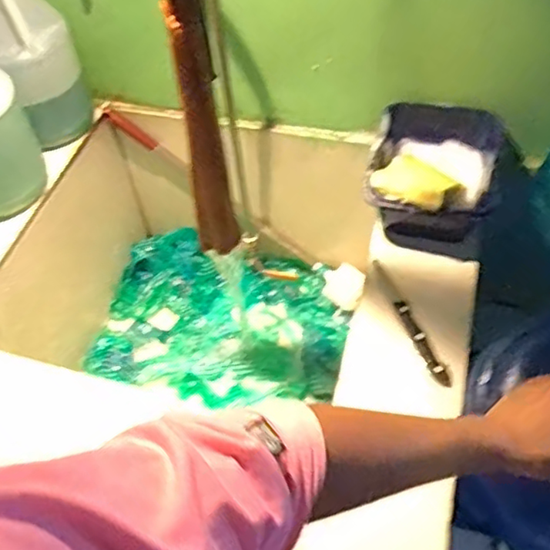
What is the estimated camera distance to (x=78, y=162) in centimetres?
99.2

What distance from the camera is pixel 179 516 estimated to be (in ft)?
0.939

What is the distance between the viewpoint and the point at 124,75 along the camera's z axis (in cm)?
102.1

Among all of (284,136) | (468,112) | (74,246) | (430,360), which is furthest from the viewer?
(74,246)

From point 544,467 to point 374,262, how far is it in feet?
1.081

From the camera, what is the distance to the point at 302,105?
3.077ft

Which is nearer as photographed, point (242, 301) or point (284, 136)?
point (284, 136)

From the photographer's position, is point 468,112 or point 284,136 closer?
point 468,112

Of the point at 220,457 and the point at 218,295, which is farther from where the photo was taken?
the point at 218,295

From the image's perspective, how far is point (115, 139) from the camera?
102.9 cm

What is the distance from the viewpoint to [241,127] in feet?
3.117

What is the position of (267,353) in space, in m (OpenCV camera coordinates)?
(-0.015, 0.147, 1.139)

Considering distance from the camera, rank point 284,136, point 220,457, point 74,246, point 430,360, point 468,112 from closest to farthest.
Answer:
point 220,457
point 430,360
point 468,112
point 284,136
point 74,246

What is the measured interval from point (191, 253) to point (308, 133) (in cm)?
38.1

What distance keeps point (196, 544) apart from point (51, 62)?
0.771 meters

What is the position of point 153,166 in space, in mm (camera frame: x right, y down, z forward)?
(-231, -208, 1125)

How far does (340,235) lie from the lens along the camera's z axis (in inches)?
46.07

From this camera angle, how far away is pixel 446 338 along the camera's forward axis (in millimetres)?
734

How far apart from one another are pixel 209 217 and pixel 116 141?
321 mm

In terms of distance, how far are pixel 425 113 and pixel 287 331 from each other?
492mm

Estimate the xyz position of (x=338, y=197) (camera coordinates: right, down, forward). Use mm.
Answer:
(116, -143, 1104)

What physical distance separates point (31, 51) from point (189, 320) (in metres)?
0.569

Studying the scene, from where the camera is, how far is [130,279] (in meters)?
1.209
